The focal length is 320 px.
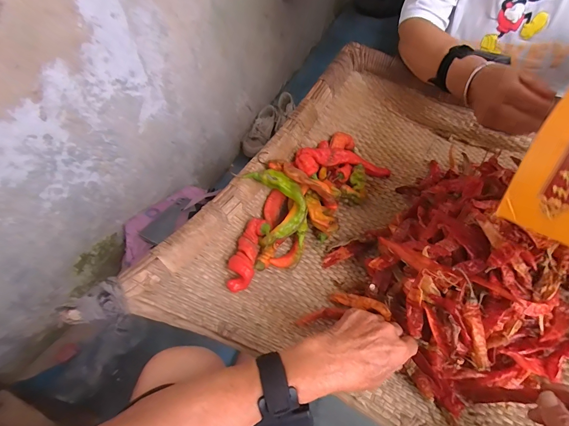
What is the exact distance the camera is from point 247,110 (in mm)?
1162

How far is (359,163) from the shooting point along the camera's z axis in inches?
22.95

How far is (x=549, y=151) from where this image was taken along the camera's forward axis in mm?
240

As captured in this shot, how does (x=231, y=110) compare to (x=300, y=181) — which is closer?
(x=300, y=181)

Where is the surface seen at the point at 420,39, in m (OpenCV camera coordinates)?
(0.232, -0.294, 0.553)

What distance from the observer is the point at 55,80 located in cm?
55.0

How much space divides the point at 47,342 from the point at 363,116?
804mm

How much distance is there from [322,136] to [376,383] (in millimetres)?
436

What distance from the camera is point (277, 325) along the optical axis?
1.411 feet

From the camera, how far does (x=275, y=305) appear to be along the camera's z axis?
455 millimetres

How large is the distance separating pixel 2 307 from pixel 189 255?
422 mm

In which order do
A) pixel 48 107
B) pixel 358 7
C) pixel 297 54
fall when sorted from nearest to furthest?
pixel 48 107
pixel 297 54
pixel 358 7

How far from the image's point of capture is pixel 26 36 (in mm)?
485

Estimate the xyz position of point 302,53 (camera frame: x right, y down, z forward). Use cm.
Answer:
(8.7, -75.3, 156.1)

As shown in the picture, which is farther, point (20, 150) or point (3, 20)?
point (20, 150)

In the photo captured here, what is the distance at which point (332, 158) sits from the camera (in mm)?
580

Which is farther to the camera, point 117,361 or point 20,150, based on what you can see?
point 117,361

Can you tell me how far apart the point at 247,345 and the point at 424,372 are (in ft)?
0.705

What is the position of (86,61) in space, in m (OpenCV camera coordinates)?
(-0.331, -0.254, 0.570)

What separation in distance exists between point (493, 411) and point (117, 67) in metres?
0.806

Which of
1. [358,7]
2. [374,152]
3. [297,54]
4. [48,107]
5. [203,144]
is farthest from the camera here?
[358,7]

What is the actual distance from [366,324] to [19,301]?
64.8 centimetres

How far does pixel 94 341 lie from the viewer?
74.1 centimetres
